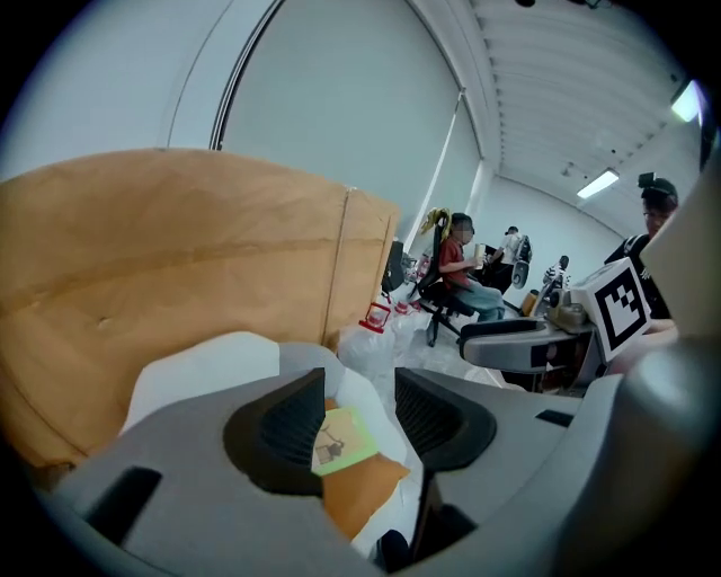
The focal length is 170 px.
Checking: how far is the spot at (257, 361) from my camera right now? 42.0 centimetres
Along the viewing direction, how far away is the book at pixel (343, 440)? 35.3 centimetres
How far back from the lens is the spot at (272, 313)? 53.4 centimetres
100 centimetres — is the spot at (302, 269) closer than that to the camera? yep
How far is the spot at (451, 183) from me, looking through this camera? 170.1 centimetres
Tell which is farther away: the spot at (418, 193) or the spot at (493, 209). the spot at (493, 209)
What's the z-distance of the spot at (229, 336) from the camera? 39.5 centimetres
how far the spot at (493, 209) from the book at pixel (343, 440) 427.0 centimetres
